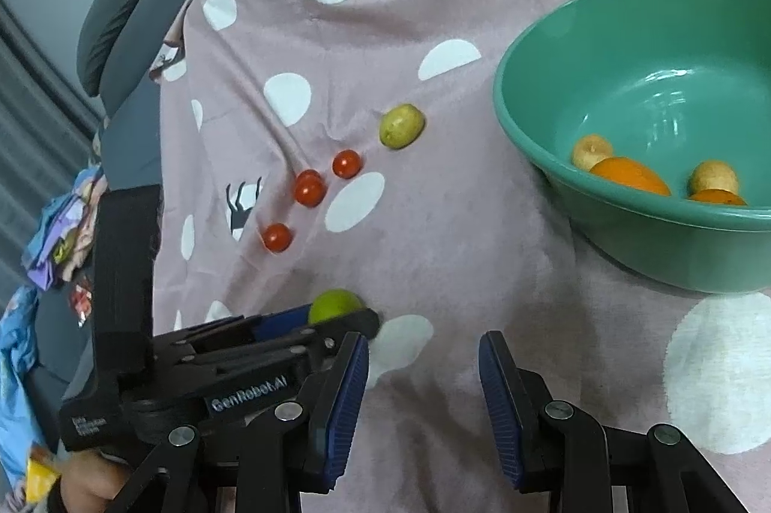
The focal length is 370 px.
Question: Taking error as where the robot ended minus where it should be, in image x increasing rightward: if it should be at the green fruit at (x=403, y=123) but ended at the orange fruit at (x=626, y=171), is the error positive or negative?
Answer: positive

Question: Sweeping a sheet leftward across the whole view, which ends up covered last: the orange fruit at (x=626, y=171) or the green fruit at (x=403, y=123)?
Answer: the green fruit

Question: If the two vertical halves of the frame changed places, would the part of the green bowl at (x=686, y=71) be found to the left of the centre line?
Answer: yes

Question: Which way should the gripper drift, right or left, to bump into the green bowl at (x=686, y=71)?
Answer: right

